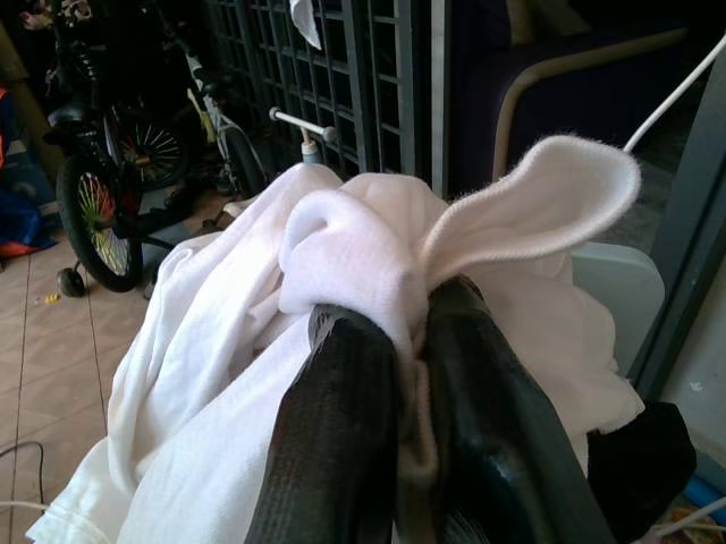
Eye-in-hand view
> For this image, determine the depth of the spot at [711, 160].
Around 0.600 metres.
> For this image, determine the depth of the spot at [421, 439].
Around 0.067 metres.
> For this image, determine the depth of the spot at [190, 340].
Around 0.136 metres.
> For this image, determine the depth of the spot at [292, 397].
Around 0.061 metres.
